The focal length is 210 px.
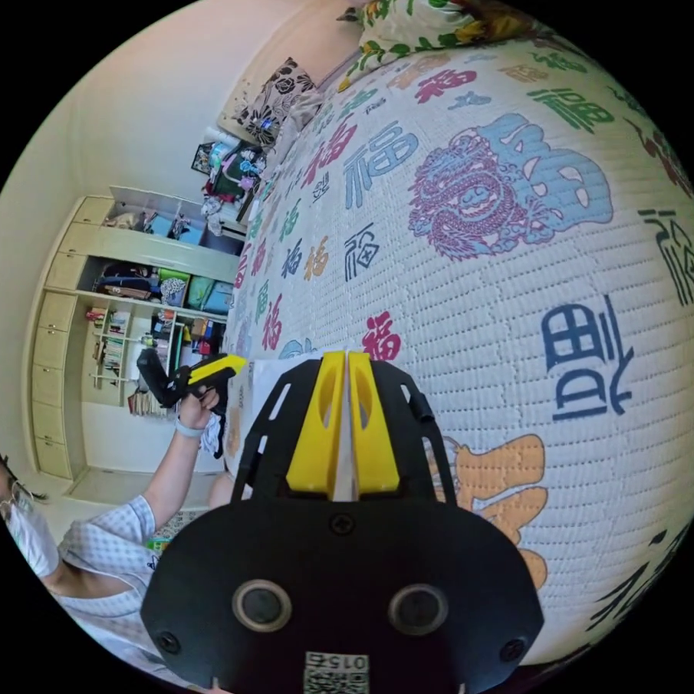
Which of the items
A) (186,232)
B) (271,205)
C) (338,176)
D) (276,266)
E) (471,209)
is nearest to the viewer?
(471,209)

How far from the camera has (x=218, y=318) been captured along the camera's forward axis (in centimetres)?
197.8

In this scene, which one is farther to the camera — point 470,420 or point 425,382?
point 425,382

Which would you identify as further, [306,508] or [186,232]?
[186,232]

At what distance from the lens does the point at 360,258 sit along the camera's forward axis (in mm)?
212

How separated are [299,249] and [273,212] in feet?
1.249

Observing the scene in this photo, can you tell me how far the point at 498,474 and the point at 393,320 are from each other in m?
0.133

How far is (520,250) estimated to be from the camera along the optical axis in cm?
9.9

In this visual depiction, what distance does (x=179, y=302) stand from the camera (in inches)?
70.12

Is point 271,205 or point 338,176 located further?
point 271,205

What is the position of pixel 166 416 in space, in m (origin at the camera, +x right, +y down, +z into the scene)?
(-1.887, 0.702, 1.700)

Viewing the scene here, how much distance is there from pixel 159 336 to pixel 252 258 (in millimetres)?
1964

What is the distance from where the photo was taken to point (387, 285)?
0.592ft

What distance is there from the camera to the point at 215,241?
2030 mm

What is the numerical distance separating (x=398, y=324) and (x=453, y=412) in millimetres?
79

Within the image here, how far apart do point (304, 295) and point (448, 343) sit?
214 millimetres

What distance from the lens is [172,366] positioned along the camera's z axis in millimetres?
1775

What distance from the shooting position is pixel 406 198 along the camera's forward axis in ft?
0.580

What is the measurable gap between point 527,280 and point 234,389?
26.62 inches

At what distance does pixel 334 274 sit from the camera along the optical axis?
9.62 inches

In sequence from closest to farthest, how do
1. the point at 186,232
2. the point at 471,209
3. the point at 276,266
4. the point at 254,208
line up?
the point at 471,209
the point at 276,266
the point at 254,208
the point at 186,232

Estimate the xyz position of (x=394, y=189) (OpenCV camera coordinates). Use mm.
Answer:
(50, -166, 190)

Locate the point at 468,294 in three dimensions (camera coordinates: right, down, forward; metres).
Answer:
(0.079, -0.035, 0.125)
